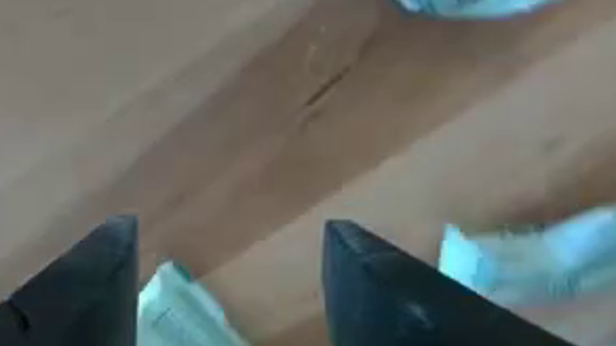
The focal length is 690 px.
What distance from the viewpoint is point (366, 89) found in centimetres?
15.0

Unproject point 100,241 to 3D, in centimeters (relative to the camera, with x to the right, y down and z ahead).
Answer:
(-2.9, 1.0, 9.3)

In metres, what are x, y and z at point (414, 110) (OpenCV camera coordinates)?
(0.022, -0.014, 0.155)

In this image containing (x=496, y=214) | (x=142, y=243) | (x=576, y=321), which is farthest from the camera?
(x=576, y=321)

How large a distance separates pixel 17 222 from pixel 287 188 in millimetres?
59

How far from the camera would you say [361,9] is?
0.467 feet

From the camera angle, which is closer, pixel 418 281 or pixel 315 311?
pixel 418 281

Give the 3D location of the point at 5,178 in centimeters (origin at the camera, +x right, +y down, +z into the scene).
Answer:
(-6.2, 0.1, 13.3)

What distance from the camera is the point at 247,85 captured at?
14.1 centimetres

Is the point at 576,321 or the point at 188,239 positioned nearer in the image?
the point at 188,239

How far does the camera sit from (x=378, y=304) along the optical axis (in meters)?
0.087

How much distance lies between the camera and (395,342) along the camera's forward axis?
3.28 inches

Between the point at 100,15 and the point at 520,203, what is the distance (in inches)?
4.19

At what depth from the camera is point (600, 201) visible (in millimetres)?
179

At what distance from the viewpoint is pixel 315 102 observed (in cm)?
14.7

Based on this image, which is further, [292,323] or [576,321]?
[576,321]

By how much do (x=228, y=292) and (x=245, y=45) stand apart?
0.058 metres

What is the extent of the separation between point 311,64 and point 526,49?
0.048 m

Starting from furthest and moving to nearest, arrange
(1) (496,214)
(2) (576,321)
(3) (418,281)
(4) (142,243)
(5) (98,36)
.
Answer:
(2) (576,321)
(1) (496,214)
(4) (142,243)
(5) (98,36)
(3) (418,281)

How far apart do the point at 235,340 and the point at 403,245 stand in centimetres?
4.5

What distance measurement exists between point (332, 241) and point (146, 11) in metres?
0.059

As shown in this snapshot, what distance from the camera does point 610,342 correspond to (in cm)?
19.9

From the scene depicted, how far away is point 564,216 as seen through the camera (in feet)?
0.583
